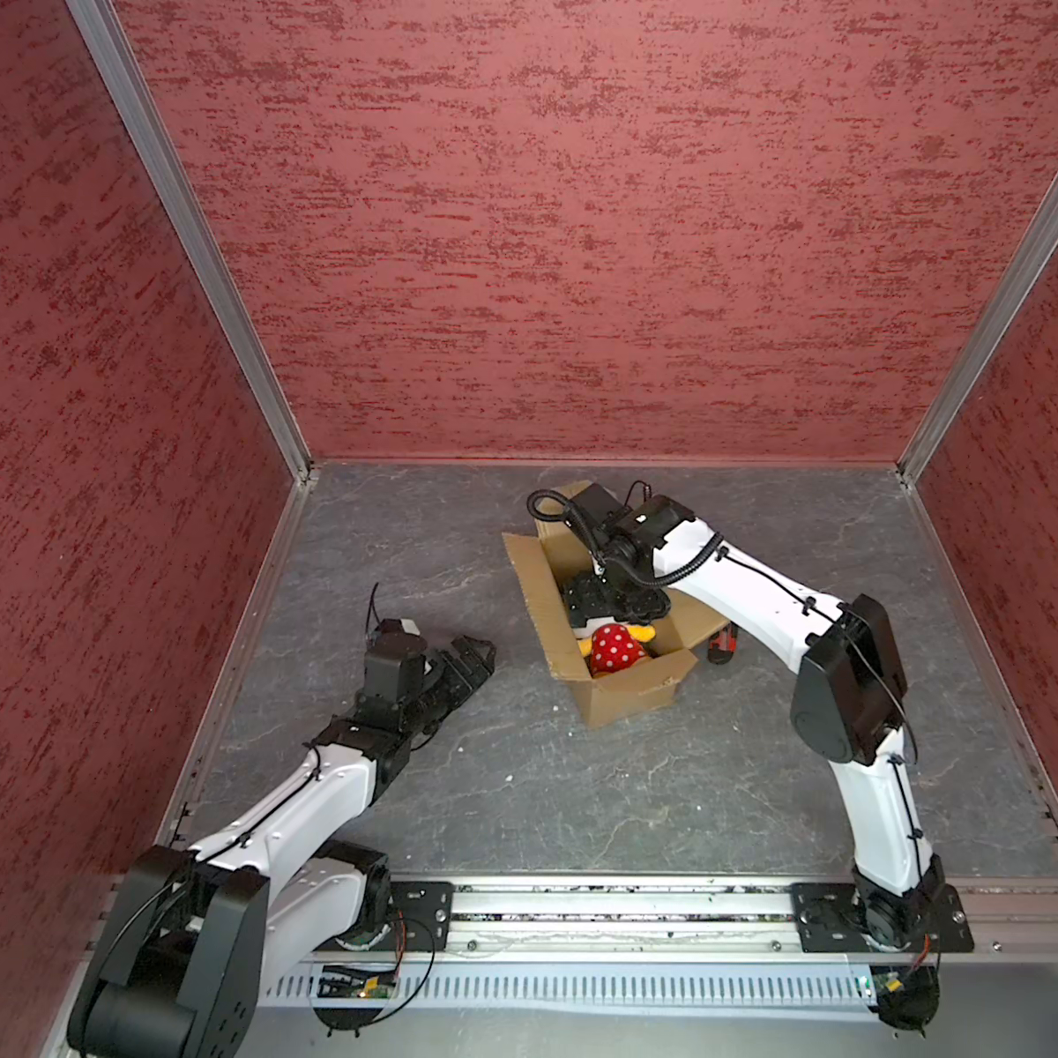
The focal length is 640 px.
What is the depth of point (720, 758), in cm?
88.1
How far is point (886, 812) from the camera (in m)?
0.599
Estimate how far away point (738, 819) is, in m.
0.830
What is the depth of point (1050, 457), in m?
0.911
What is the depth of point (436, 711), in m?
0.764
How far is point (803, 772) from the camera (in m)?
0.867
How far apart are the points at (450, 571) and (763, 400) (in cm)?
62.8
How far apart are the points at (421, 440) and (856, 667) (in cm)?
90.7
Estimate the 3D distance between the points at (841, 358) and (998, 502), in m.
0.343
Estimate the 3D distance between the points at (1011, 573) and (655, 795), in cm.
65.3
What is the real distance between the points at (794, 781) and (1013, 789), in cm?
29.2
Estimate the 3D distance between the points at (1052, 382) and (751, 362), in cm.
42.3
